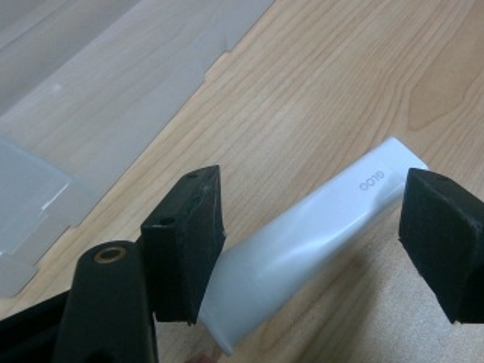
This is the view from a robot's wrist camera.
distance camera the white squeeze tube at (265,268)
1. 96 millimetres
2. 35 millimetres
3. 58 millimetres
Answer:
1. 96 millimetres
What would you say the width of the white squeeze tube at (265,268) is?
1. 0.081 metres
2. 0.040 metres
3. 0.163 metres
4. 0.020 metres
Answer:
4. 0.020 metres
